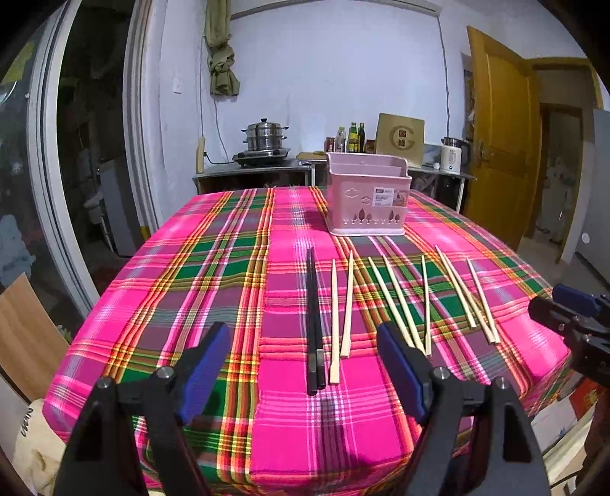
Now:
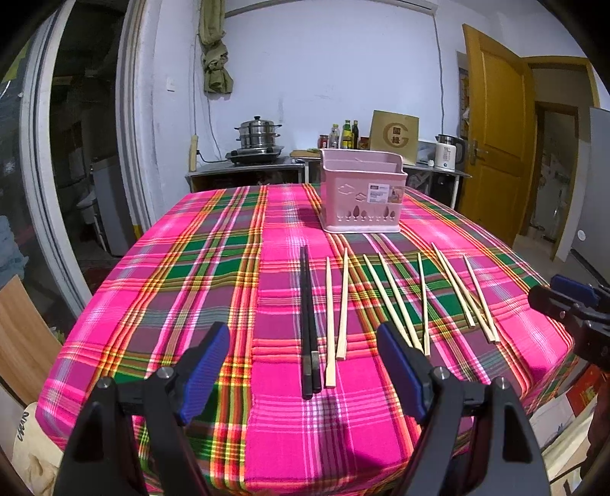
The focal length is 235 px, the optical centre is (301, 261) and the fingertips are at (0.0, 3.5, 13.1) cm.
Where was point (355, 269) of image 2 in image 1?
[359, 271]
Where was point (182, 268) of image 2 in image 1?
[191, 268]
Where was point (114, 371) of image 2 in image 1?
[124, 367]
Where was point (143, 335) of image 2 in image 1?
[153, 334]
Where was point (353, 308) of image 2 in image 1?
[358, 308]
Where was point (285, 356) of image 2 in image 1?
[291, 354]
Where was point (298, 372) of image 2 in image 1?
[303, 369]
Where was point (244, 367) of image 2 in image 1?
[251, 364]
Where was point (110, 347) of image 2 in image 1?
[120, 344]
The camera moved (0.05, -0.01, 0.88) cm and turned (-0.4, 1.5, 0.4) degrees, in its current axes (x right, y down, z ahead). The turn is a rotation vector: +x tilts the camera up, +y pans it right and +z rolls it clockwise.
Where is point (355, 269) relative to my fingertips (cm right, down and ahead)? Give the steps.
Match in image 1: (359, 271)
Lens distortion: small
Corrected for the turn = (359, 271) rotated by (0.4, -1.5, -0.4) degrees = (353, 269)
Disparity in x = 353 - 355 = -2 px, too small to triangulate
Depth ~ 30.5 cm
Right of the camera = (x - centre x) * depth / focal length = (355 - 301) * 30.5 / 235 = 7.0 cm
Down from the camera = (y - centre y) * depth / focal length = (269 - 261) * 30.5 / 235 = 1.0 cm
From the fingertips = (right, down, depth) - fingertips = (7.0, 1.0, 30.5) - (0.0, 3.5, 13.1) = (7.0, -2.5, 17.4) cm
Is that point where the fingertips would close? no
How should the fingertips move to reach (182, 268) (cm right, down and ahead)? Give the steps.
Match in image 1: (191, 268)
Lens distortion: small
Corrected for the turn = (191, 268) rotated by (0.4, -1.5, -0.4) degrees = (183, 267)
Disparity in x = 183 - 182 = 1 px, too small to triangulate
Depth ~ 31.3 cm
Right of the camera ~ -17.5 cm
Down from the camera ~ 0.9 cm
From the fingertips = (right, down, depth) - fingertips = (-17.5, 0.9, 31.3) - (0.0, 3.5, 13.1) = (-17.5, -2.6, 18.2) cm
Is that point where the fingertips would close? no
